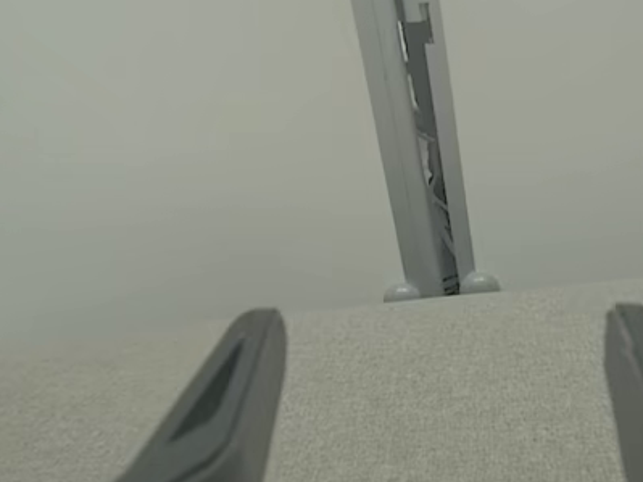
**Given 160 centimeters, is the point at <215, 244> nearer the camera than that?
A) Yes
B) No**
A)

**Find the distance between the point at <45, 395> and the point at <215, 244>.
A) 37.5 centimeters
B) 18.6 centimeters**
A)

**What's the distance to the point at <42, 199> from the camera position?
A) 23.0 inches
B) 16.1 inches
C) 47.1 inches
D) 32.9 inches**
D)

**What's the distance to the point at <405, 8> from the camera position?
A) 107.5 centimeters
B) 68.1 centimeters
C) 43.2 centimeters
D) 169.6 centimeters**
B)

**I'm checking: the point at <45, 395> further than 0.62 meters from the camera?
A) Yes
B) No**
B)

